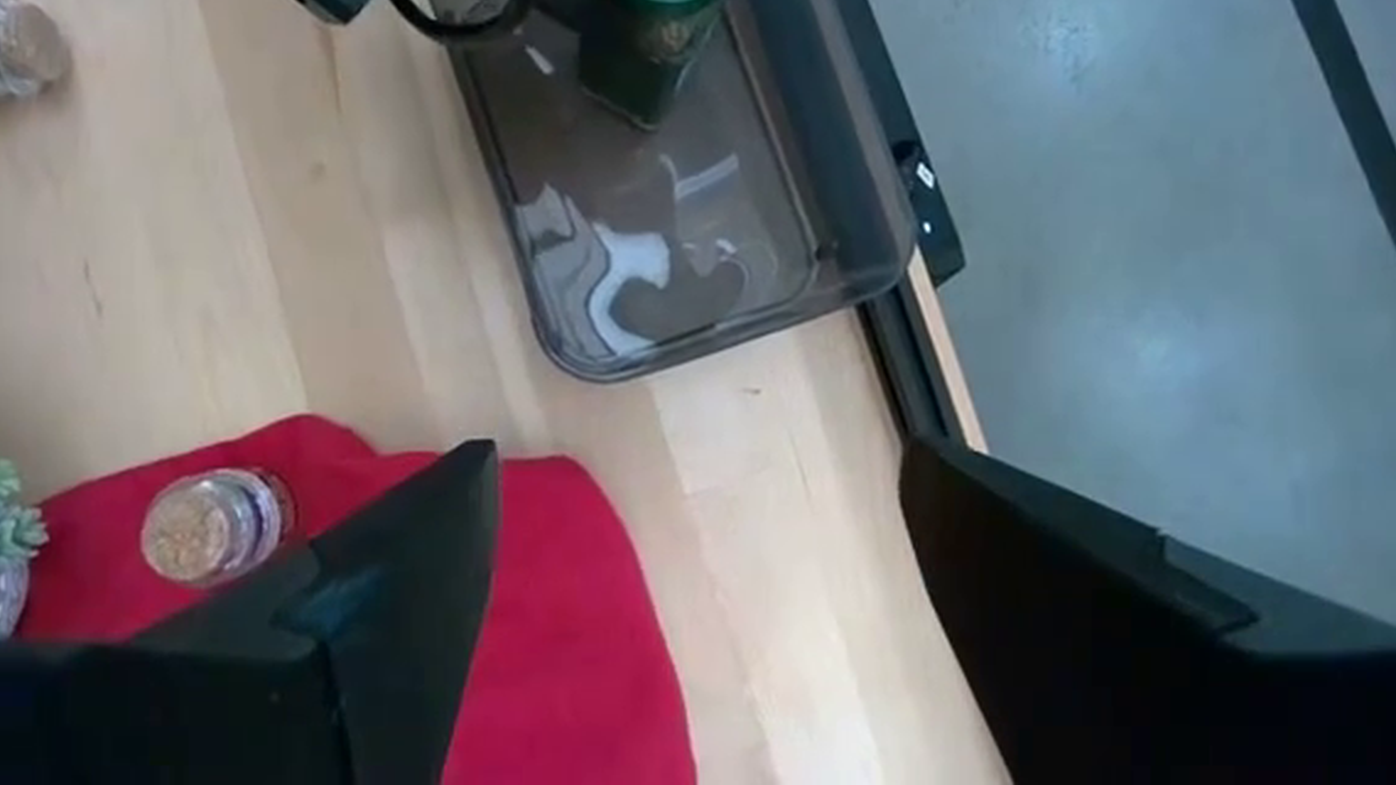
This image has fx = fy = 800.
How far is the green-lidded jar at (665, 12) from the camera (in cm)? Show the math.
Actual span: about 4.1 cm
Edges: (600, 1), (716, 21)
Span in the image = sqrt((716 - 600)^2 + (21 - 1)^2) = 118 px
Distance from the camera = focal length * actual span / span in the image = 800 * 4.1 / 118 = 27.8 cm
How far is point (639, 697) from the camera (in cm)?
29.5
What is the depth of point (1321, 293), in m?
1.33
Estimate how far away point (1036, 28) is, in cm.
134.8
